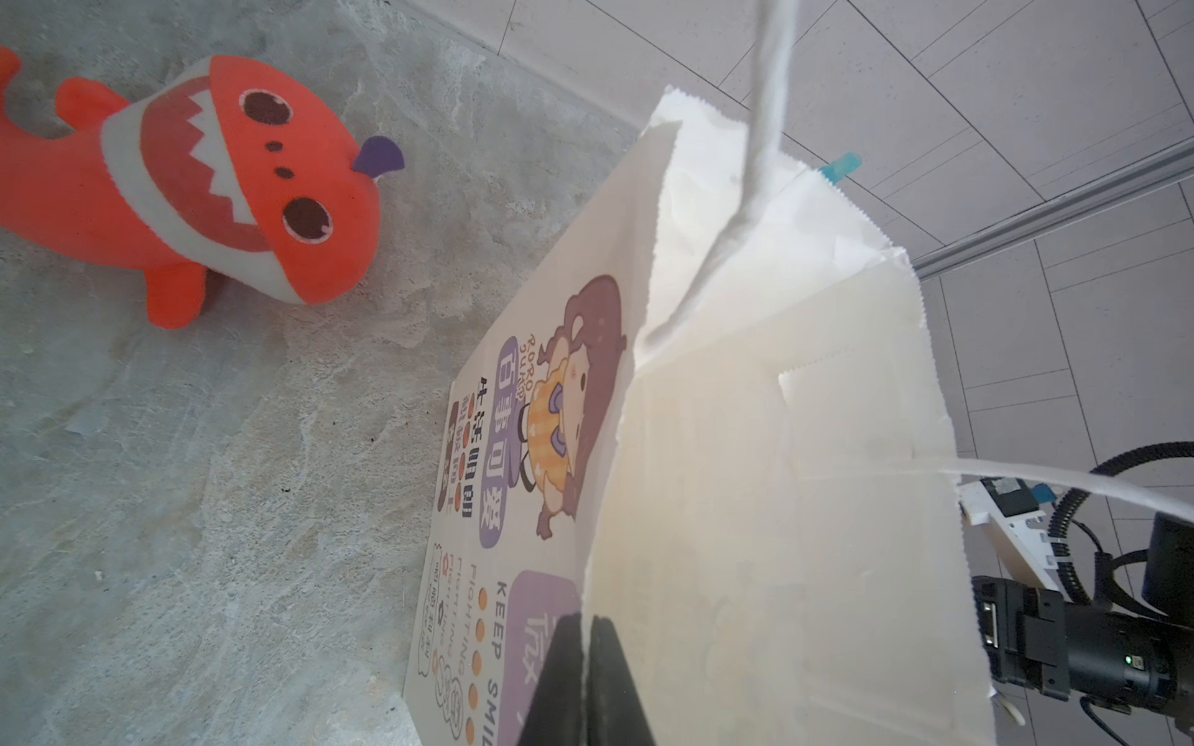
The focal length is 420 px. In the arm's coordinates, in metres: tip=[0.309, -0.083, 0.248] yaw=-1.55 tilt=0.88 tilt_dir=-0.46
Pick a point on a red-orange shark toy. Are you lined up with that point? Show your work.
Red-orange shark toy: at (221, 174)
Where the gripper would land if lowered straight down: (517, 606)
Gap right in the image ≈ -0.122 m
Gap up in the image ≈ 0.182 m
Image right, in the arm's axes = (cos(yaw), sin(yaw)) = (cos(-1.55), sin(-1.55)) = (0.021, -1.000)
Image up, in the arm's axes = (-sin(yaw), cos(yaw)) = (1.000, 0.021)
Move = gap right * image right + gap up * image up = -0.122 * (0.021, -1.000) + 0.182 * (1.000, 0.021) = (0.179, 0.126) m
Target = tip + move = (0.309, -0.083) + (0.179, 0.126) = (0.488, 0.043) m
Length of the move = sqrt(0.179^2 + 0.126^2) = 0.219 m
Lined up (within 0.02 m)? 0.219 >= 0.02, so no
